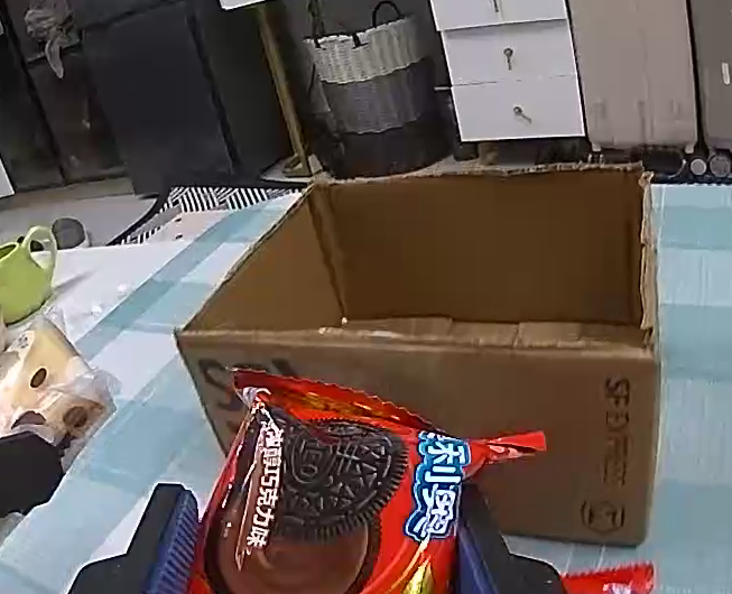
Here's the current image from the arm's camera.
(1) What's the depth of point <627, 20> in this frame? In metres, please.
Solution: 1.473
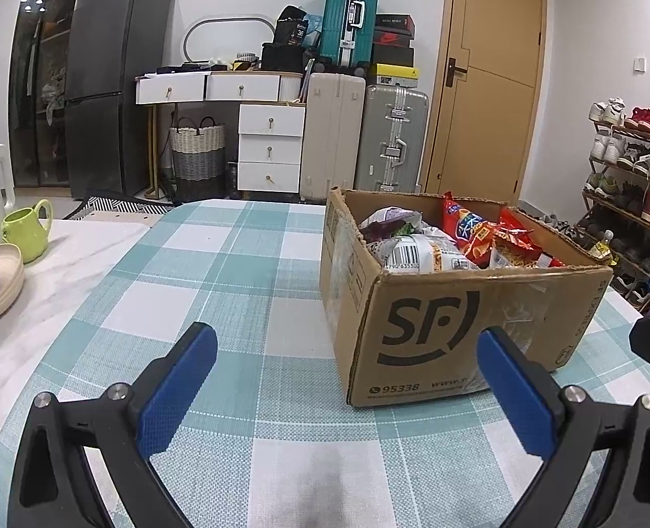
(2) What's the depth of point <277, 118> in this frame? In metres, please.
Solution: 1.465
